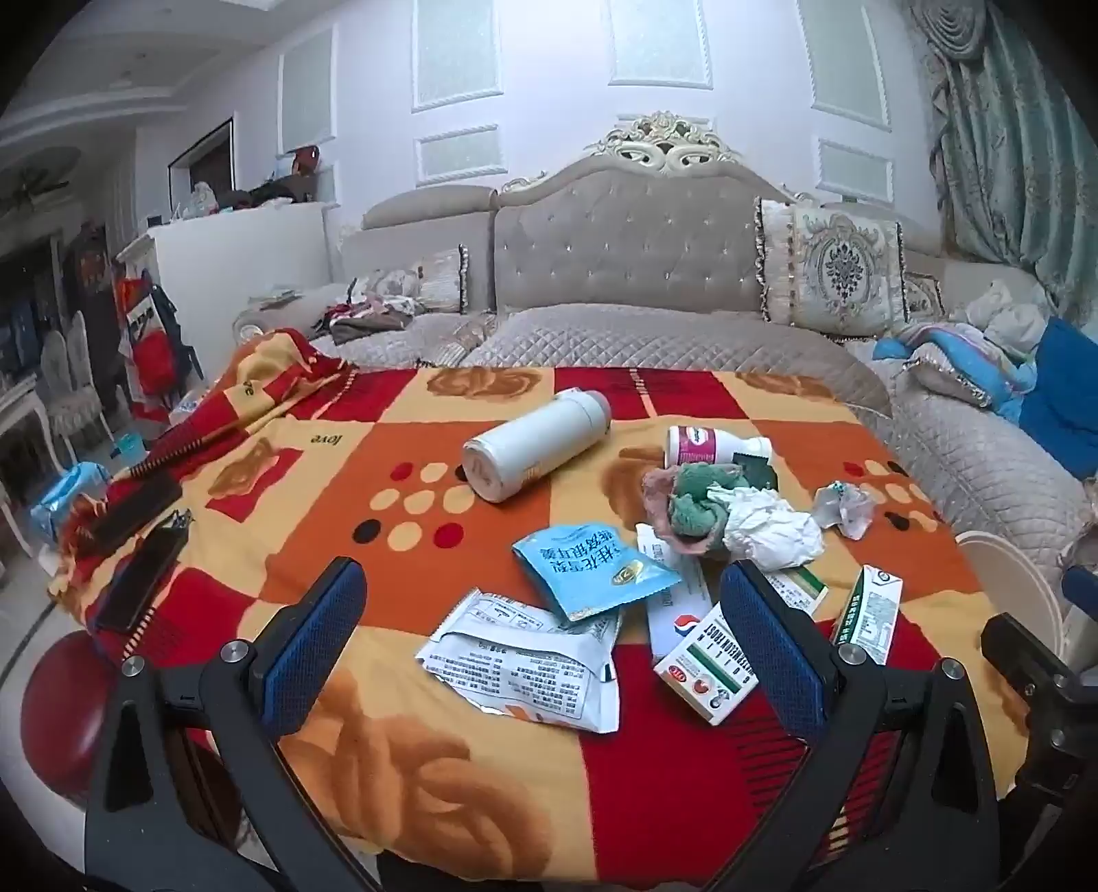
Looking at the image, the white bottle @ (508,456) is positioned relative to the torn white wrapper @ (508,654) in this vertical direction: up.
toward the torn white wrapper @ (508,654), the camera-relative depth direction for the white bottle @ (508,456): closer
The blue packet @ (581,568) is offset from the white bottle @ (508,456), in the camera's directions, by 56mm right, 74mm down and 91mm back.
